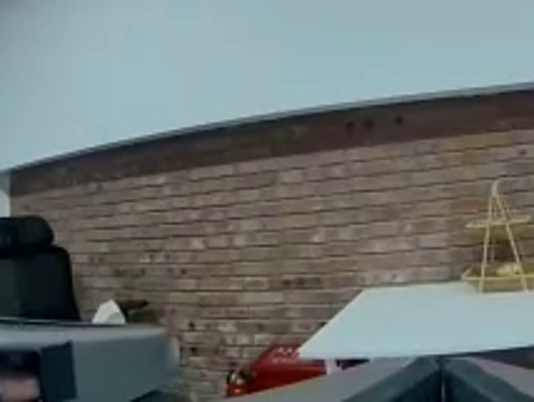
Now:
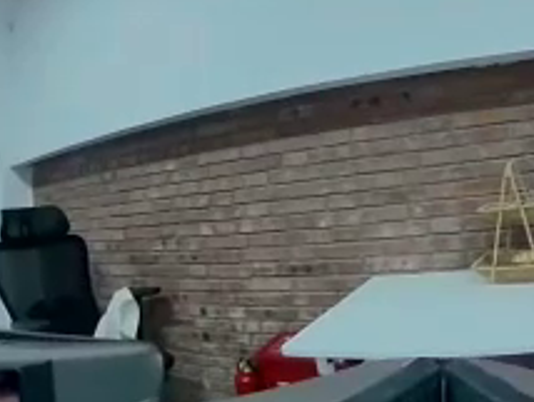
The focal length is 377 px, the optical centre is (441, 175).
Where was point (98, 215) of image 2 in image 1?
[82, 227]
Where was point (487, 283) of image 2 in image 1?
[476, 292]
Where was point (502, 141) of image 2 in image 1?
[486, 163]
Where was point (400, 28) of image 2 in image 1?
[397, 59]
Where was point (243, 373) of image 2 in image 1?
[234, 384]
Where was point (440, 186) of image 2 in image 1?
[429, 204]
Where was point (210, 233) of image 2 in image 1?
[201, 247]
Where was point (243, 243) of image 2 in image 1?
[235, 257]
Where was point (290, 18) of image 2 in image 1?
[291, 43]
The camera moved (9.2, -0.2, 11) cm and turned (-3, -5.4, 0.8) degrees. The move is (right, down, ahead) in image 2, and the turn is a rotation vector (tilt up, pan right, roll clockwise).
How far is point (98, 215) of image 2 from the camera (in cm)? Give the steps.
In image 1: (82, 227)
Lens distortion: too large to triangulate
Depth: about 157.3 cm
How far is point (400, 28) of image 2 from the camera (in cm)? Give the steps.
In image 1: (397, 59)
Lens distortion: too large to triangulate
Depth: about 117.2 cm
